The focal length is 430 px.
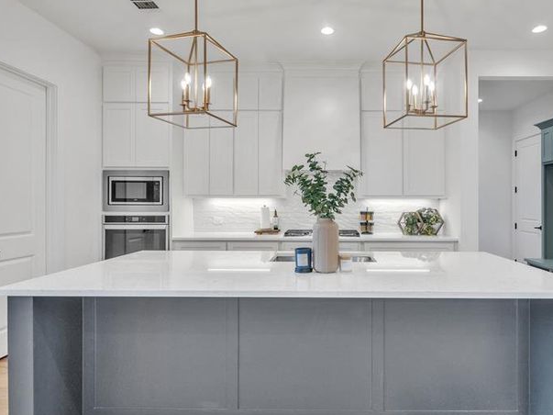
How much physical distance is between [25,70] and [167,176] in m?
1.57

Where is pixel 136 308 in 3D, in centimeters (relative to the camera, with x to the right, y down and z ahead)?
(-71, 52, 231)

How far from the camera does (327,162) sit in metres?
4.65

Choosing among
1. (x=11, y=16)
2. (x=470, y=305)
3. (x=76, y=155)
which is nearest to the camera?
(x=470, y=305)

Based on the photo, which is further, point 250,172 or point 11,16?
point 250,172

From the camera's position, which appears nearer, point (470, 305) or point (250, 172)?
point (470, 305)

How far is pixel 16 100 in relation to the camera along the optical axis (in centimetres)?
380

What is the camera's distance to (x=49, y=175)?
163 inches

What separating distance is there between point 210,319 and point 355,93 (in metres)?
3.29

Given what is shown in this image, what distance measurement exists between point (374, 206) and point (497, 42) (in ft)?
6.98

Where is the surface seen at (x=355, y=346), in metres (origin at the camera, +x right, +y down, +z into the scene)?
(0.40, 0.71, 2.14)

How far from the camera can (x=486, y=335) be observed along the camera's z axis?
2053mm

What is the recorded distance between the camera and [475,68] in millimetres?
4270

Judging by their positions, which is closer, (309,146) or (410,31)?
(410,31)

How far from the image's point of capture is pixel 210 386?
2249mm

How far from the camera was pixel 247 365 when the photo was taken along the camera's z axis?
87.2 inches

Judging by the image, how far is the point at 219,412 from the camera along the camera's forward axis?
2248 millimetres

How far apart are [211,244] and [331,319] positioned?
268 centimetres

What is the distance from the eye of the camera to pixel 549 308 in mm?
1837

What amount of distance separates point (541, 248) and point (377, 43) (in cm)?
367

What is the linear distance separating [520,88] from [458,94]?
1598 millimetres

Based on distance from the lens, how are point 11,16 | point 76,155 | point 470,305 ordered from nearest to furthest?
1. point 470,305
2. point 11,16
3. point 76,155

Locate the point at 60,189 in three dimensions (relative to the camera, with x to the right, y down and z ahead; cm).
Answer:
(-193, -15, 421)
